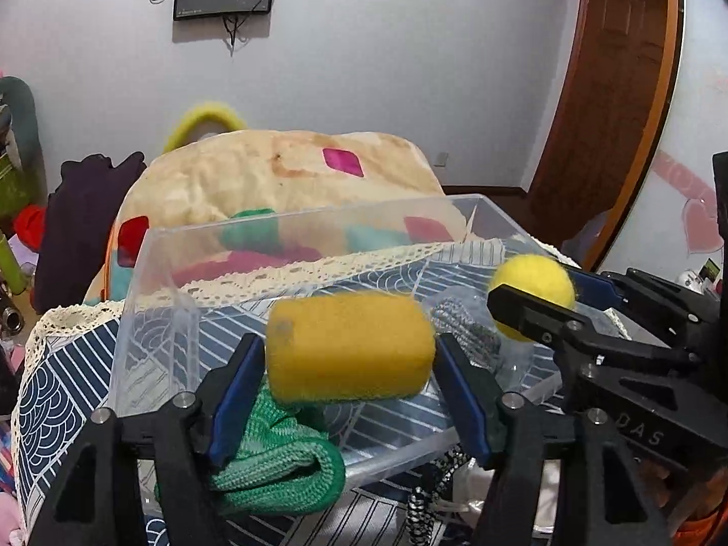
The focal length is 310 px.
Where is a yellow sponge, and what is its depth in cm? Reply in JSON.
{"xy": [367, 344], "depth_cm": 10.0}
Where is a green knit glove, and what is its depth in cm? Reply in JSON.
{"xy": [286, 467], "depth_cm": 6.7}
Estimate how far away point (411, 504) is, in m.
0.102
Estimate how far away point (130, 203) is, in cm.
46.1
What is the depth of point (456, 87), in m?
1.454
